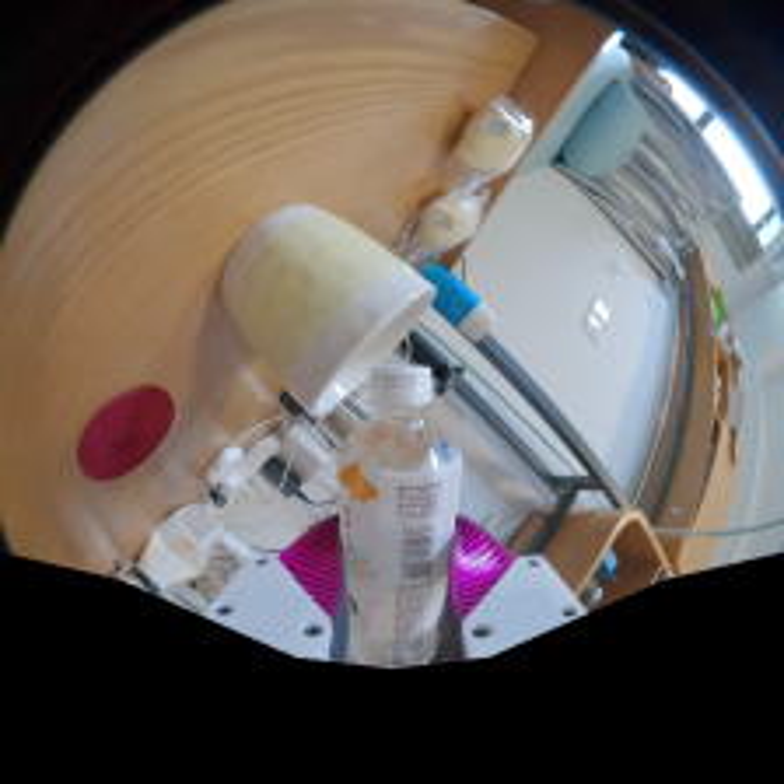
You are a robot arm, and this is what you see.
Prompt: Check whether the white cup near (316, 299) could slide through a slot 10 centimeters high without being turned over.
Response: Yes.

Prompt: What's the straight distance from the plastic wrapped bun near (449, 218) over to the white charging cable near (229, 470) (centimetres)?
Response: From the plastic wrapped bun near (449, 218) to the white charging cable near (229, 470) it is 36.1 centimeters.

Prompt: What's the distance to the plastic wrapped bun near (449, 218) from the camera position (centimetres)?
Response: In this image, the depth of the plastic wrapped bun near (449, 218) is roughly 23.6 centimeters.

